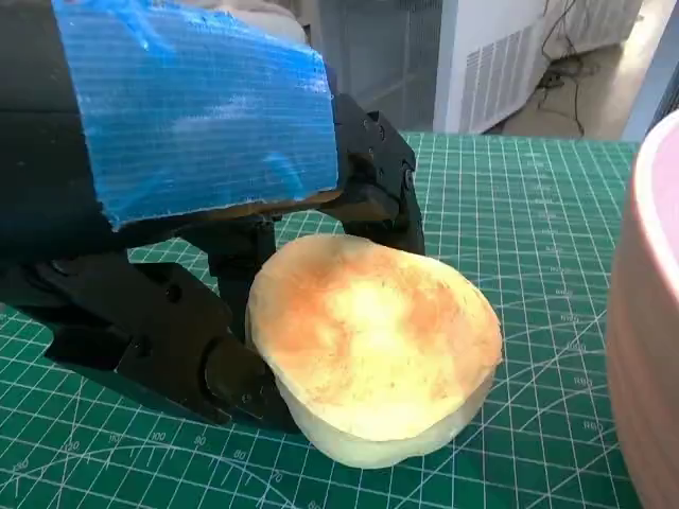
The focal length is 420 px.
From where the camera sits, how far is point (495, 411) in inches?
5.81

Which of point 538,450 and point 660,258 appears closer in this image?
point 660,258

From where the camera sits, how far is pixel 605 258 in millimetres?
203

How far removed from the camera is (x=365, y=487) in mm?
131

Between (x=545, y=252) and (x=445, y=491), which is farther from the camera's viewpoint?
(x=545, y=252)

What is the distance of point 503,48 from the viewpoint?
151.0 cm

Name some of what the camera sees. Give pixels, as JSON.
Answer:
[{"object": "bun", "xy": [371, 340]}]

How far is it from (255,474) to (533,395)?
0.335 feet

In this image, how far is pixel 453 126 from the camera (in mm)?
1477

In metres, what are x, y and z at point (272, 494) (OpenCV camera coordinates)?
(-0.021, 0.076, 0.131)

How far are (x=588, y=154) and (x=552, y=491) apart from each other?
9.09 inches

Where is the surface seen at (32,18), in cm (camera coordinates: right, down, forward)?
(-3.5, -2.7, 4.7)

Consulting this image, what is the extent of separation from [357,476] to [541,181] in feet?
0.68

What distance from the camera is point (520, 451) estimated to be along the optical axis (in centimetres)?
13.7

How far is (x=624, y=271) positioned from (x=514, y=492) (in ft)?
0.28

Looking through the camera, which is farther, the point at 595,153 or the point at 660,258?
the point at 595,153

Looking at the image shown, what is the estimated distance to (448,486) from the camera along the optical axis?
13.0cm

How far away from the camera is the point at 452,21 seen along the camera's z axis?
126.6 cm
